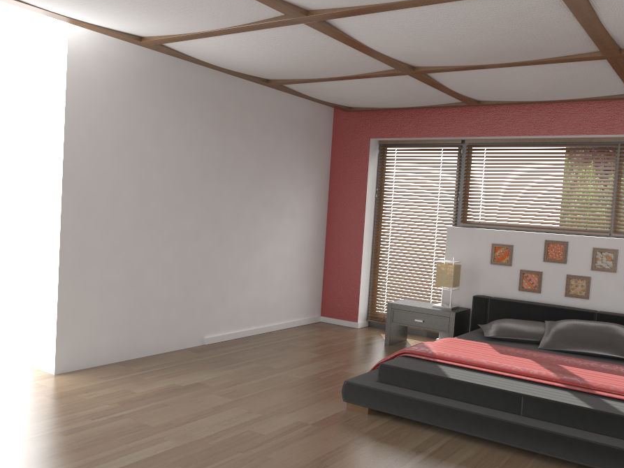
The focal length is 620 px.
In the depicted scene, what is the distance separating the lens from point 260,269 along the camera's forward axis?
6.20 metres

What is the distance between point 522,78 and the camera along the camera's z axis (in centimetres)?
458

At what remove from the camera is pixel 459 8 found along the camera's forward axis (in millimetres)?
3215

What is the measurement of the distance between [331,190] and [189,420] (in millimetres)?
3933

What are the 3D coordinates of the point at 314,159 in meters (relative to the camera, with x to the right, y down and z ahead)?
(0.03, -0.82, 6.84)

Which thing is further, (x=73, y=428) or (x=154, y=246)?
(x=154, y=246)

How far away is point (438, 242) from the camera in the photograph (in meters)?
6.55

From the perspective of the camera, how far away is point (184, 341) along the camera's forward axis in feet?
17.7

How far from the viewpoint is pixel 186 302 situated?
5.39 metres

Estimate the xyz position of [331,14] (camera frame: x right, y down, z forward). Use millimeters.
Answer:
(108, -1211, 3444)

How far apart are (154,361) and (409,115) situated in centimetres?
360

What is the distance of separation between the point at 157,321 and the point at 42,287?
1004 mm

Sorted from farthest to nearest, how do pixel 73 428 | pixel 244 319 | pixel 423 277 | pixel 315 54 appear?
pixel 423 277 > pixel 244 319 > pixel 315 54 > pixel 73 428

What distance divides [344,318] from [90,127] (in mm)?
3625

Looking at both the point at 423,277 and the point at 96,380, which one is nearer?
the point at 96,380

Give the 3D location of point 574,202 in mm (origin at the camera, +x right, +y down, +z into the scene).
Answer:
(2440, -295, 5789)

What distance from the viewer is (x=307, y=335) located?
20.7 ft

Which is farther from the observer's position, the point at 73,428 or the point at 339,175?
the point at 339,175

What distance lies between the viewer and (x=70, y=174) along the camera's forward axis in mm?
4366

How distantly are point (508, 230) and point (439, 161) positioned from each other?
1.02m

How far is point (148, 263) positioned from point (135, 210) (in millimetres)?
453

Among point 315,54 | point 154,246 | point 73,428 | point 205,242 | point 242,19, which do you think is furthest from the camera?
point 205,242

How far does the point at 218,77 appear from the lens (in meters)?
5.51
